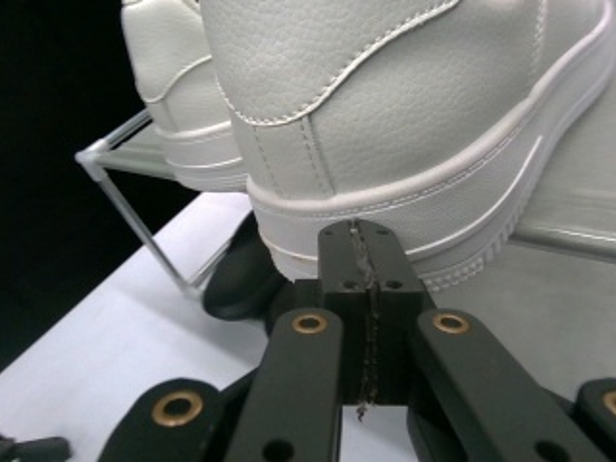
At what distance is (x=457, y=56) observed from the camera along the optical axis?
9.6cm

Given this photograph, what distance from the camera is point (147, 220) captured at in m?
1.37

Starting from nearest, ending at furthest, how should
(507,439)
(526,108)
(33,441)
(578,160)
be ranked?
(507,439), (526,108), (578,160), (33,441)

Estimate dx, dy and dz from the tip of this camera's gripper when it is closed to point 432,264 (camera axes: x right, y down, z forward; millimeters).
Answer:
(28, 4, 19)

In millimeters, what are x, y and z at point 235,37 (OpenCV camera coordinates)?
(-18, -49, 106)

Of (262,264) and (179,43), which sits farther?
(262,264)

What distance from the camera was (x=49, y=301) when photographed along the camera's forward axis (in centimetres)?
122.4

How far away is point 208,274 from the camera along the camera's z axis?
50.2 cm

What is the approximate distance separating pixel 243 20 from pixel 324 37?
0.83 inches

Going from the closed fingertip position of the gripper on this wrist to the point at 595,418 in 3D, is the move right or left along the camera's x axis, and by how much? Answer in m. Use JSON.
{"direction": "right", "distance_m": 0.025}

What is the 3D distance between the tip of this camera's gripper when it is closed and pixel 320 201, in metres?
0.03

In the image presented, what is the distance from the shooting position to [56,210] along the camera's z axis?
117.4 cm

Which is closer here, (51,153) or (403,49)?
(403,49)

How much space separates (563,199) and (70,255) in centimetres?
133.9

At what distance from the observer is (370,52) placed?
0.307 feet

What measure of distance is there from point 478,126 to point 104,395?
0.43 meters

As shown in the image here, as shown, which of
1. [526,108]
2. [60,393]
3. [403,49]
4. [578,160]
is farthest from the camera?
[60,393]

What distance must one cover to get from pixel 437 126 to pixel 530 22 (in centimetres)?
5.5

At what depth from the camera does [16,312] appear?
117.2cm

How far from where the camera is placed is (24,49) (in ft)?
3.34

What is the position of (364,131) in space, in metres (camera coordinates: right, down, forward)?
(0.014, -0.025, 0.105)

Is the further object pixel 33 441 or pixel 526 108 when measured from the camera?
pixel 33 441

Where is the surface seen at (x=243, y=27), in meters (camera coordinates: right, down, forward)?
(-0.016, -0.050, 0.102)

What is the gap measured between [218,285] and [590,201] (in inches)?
13.40

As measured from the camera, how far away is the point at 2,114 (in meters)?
1.03

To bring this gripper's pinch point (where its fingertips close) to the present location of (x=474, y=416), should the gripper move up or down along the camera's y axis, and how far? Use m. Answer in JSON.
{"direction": "down", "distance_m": 0.017}

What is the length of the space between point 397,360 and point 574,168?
12.8cm
